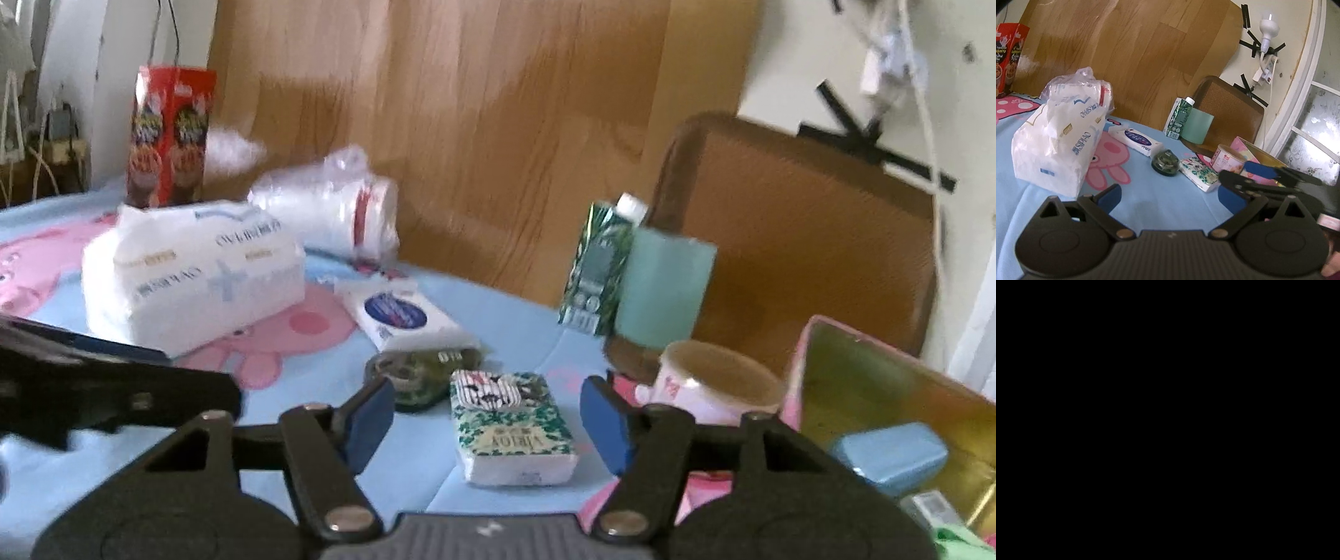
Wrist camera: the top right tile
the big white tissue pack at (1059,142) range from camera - 115 mm.
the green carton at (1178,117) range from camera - 456 mm.
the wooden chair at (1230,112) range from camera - 552 mm.
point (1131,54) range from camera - 396 mm.
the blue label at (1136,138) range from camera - 307 mm.
